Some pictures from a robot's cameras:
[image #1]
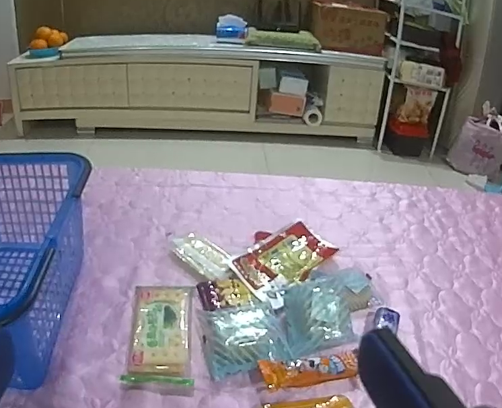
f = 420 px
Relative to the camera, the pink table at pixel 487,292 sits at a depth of 494 millimeters.
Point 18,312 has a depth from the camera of 244 millimeters.
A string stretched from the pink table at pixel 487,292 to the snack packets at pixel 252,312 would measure 345 millimeters.
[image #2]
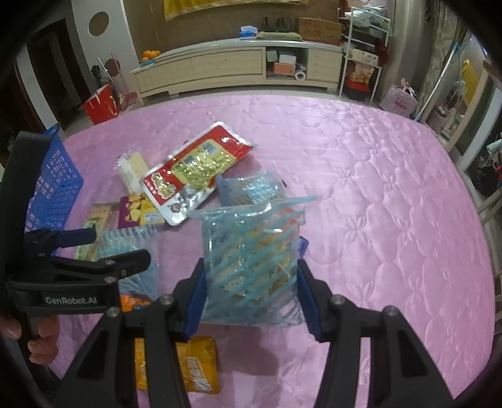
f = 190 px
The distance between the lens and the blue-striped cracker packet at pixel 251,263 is 112 millimeters.
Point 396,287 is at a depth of 149 millimeters.
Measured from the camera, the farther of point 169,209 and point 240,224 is point 169,209.
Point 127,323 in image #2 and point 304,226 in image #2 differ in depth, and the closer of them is point 127,323 in image #2.
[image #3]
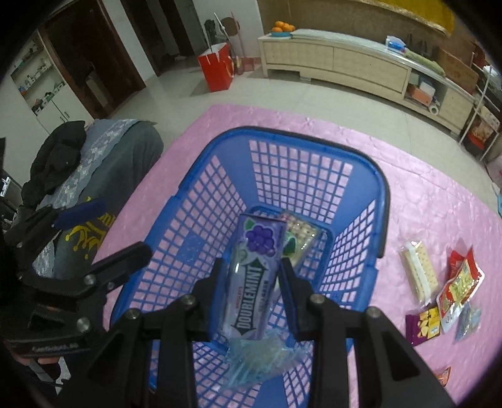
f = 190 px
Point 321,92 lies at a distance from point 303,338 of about 1451 millimeters.
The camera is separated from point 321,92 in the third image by 1097 millimeters.
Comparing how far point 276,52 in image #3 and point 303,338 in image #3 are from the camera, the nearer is point 303,338 in image #3.
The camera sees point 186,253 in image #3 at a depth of 196 millimeters.
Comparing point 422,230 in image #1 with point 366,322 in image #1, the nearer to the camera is point 366,322 in image #1.
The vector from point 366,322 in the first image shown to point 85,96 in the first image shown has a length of 1629 millimeters.
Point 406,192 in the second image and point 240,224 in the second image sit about 247 millimeters from each other.
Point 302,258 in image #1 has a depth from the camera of 510 millimeters.
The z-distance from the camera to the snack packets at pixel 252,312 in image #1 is 392 millimeters.
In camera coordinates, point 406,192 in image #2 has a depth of 208 millimeters.
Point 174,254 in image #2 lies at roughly 183 millimeters from the camera.
